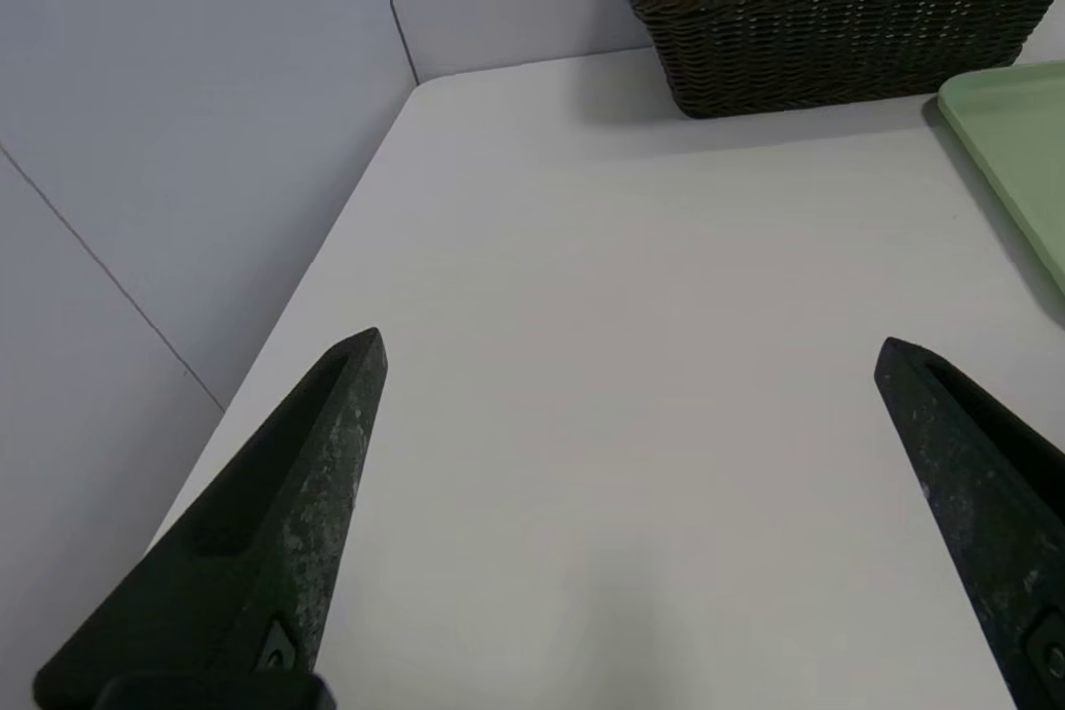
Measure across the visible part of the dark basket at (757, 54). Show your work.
True span ~ 23.9 cm
Edges: (660, 58), (1014, 58)
Span in the image = 1014 - 660 = 354 px
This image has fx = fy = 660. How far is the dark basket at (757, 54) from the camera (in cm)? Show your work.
Distance from the camera = focal length * true span / span in the image = 660 * 23.9 / 354 = 44.6 cm
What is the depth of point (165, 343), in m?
0.36
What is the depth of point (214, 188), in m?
0.40
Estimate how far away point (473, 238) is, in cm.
43.2
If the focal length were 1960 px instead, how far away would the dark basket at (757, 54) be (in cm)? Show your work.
Distance from the camera = focal length * true span / span in the image = 1960 * 23.9 / 354 = 132.3 cm
